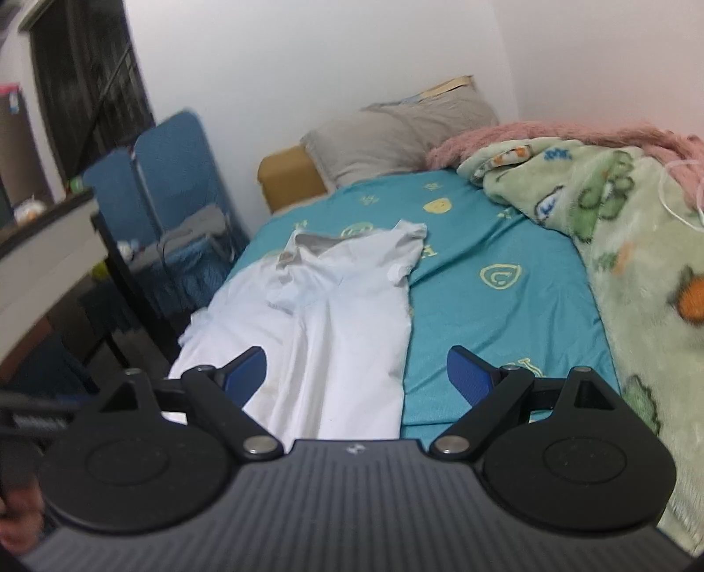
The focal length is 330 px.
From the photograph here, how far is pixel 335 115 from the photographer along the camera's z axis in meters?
1.17

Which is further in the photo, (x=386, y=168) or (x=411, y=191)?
(x=386, y=168)

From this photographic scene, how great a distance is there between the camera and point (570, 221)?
1.446 feet

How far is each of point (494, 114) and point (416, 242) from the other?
79.2 centimetres

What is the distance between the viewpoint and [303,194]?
1.15m

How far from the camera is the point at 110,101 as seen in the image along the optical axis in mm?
1132

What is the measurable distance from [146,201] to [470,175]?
1.38 m

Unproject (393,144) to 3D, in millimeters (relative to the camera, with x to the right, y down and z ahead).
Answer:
(115, -417, 1004)

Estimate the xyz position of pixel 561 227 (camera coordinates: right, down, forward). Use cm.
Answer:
(34.9, -7.8, 48.1)

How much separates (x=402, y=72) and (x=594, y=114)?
0.72 metres

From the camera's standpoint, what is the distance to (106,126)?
119.8cm

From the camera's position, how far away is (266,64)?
1.06 meters

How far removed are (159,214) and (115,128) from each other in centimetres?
58.1

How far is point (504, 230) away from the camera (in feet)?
1.87

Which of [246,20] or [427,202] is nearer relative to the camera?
[427,202]

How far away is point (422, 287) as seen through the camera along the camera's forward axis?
484mm

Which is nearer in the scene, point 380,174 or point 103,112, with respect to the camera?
point 380,174

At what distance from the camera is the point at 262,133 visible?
47.40 inches

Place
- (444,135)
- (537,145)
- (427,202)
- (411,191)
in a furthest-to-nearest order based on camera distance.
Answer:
(444,135) → (411,191) → (427,202) → (537,145)

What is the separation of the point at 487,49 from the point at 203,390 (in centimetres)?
145.0

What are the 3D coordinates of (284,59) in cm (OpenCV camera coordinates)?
(-28.6, -83.0, 105.9)

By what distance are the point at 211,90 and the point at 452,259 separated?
1.21m

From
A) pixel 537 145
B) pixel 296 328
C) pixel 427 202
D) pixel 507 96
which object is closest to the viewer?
pixel 296 328
